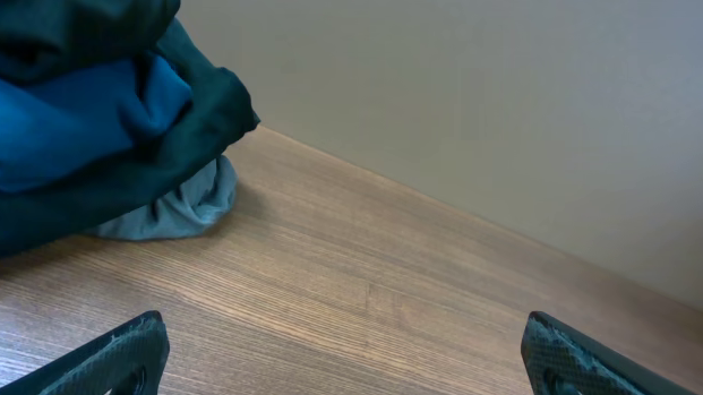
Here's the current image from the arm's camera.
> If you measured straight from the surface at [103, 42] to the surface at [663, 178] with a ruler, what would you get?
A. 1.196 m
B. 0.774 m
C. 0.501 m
B
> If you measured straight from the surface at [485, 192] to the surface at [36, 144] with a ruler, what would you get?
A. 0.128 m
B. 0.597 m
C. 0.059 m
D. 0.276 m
B
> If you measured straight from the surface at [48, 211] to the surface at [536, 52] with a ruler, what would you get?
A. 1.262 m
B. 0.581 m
B
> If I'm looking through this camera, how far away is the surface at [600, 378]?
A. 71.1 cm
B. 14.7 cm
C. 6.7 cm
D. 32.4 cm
C
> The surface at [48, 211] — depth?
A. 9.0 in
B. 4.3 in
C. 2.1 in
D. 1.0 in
A
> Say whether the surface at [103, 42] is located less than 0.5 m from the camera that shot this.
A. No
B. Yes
B
